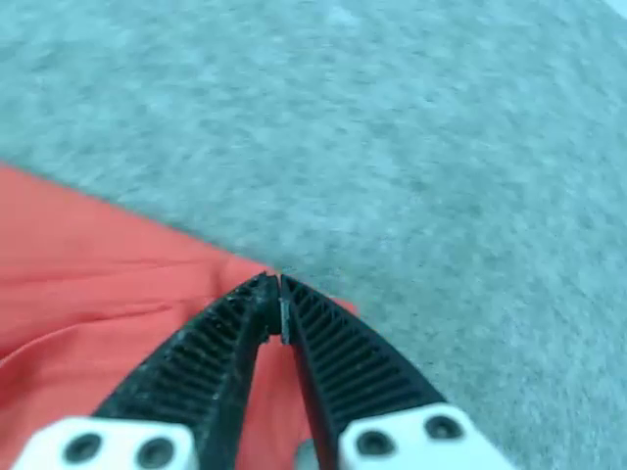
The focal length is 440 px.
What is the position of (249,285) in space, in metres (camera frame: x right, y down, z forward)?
(-0.017, 0.017, 0.129)

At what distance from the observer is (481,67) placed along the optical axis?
232 mm

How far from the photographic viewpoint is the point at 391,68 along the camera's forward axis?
0.708 feet

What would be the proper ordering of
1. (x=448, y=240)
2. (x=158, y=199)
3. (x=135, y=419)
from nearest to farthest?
(x=135, y=419) → (x=158, y=199) → (x=448, y=240)

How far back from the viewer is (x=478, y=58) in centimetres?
23.2

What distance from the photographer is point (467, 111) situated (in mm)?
226

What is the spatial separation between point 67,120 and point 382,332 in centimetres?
15.6

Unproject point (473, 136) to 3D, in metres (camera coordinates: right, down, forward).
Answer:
(0.084, -0.047, 0.226)

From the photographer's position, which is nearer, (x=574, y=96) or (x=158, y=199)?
(x=158, y=199)

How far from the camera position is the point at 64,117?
17.2cm

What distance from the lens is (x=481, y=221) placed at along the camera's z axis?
22.1 centimetres

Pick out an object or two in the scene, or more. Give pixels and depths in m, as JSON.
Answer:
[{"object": "red shirt", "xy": [89, 265], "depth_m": 0.169}]

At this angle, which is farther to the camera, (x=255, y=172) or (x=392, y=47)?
(x=392, y=47)

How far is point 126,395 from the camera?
0.281 feet

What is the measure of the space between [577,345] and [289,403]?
15.8 centimetres

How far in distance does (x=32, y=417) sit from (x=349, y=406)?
12.8 centimetres

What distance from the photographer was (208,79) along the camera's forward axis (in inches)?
7.44

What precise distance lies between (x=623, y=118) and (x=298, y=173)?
0.205 meters
